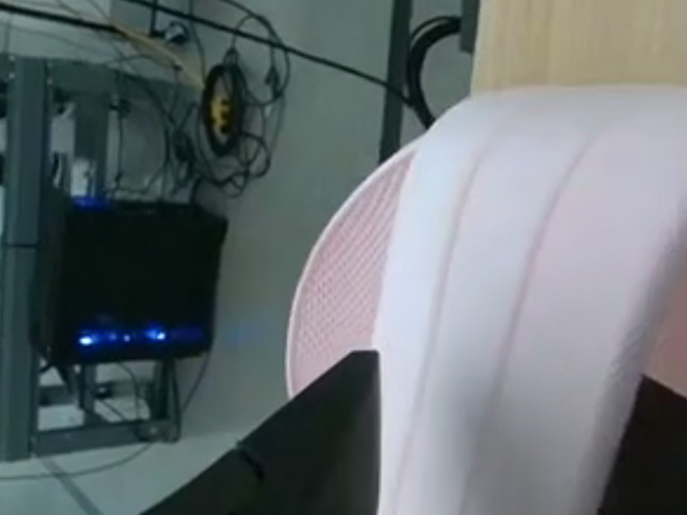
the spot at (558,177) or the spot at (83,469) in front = spot at (558,177)
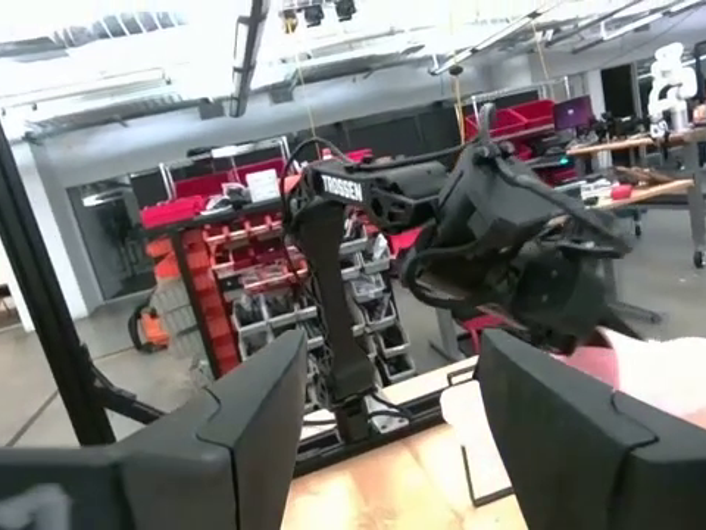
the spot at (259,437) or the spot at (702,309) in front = spot at (259,437)
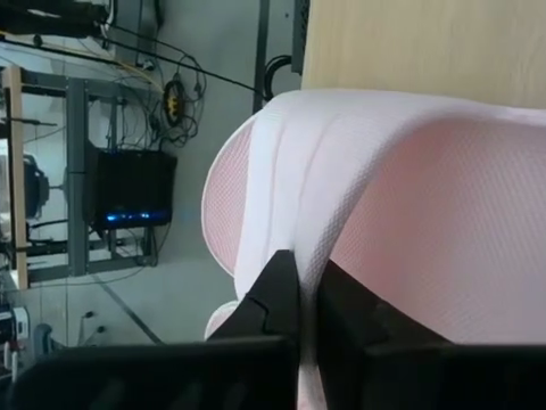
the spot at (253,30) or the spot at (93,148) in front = spot at (253,30)
